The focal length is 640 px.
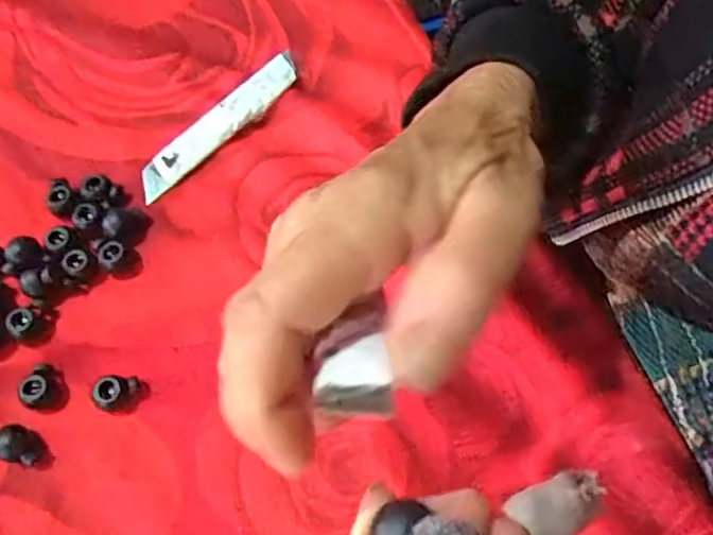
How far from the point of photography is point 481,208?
16.1cm

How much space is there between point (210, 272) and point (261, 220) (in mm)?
35

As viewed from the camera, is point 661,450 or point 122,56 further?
point 122,56

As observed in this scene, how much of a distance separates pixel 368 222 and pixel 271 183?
17.0 cm

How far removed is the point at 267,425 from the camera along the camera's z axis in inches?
5.76

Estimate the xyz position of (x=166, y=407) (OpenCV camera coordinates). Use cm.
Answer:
(-8.2, 6.0, 27.9)

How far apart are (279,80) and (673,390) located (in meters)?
0.234

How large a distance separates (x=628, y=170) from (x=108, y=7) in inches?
11.51

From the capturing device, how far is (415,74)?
34.1cm

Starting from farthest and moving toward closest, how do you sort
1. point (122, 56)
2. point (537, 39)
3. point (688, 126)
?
1. point (122, 56)
2. point (537, 39)
3. point (688, 126)

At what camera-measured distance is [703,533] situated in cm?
24.4

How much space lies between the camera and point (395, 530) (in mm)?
147

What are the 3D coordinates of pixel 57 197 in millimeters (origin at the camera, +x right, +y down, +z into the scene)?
(-144, -33, 310)

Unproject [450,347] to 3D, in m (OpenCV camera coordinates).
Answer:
(0.021, 0.018, 0.143)

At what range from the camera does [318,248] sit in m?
0.151

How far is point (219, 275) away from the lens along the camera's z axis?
0.298 m

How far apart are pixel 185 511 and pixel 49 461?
6.4cm

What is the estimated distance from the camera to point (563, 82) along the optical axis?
0.838ft

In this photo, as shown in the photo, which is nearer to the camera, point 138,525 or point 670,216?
point 670,216

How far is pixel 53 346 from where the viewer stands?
288 millimetres

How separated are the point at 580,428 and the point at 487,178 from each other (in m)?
0.140

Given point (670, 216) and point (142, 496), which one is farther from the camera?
point (142, 496)

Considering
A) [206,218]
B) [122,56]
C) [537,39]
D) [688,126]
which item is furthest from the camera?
[122,56]
